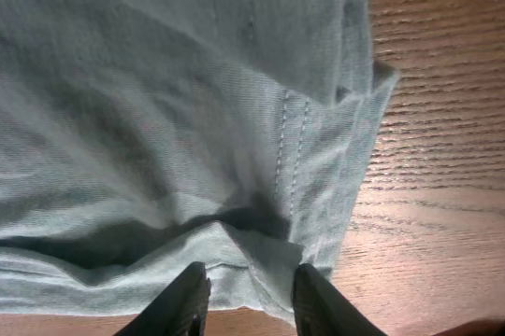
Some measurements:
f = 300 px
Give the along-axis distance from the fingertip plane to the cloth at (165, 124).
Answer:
0.5 in
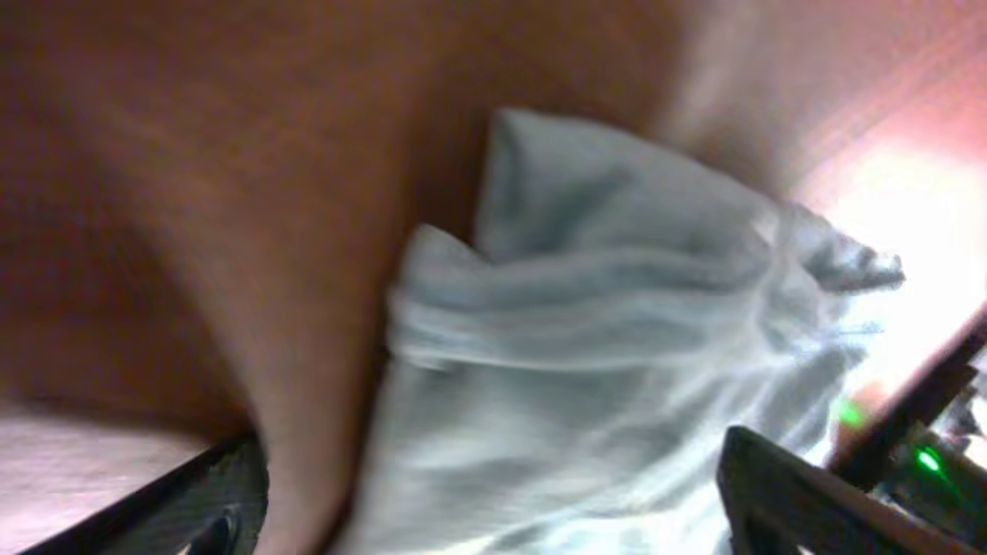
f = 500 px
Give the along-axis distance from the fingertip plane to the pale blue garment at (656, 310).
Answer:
1.3 in
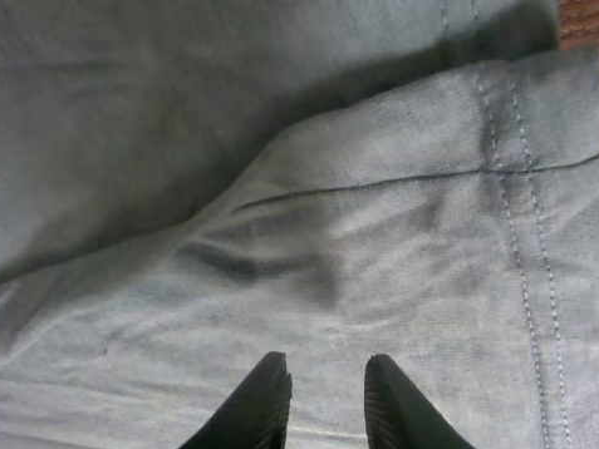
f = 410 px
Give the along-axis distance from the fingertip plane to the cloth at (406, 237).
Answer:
0.9 in
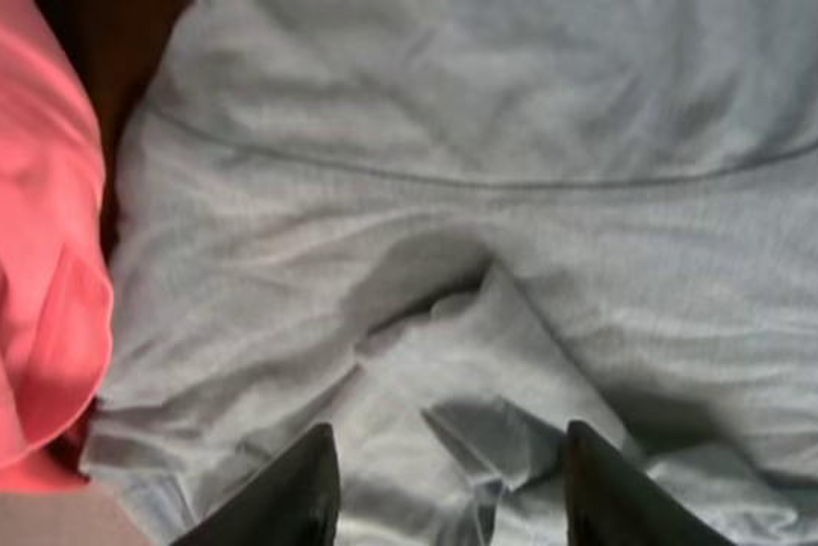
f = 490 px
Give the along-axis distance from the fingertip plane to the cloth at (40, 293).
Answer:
2.3 in
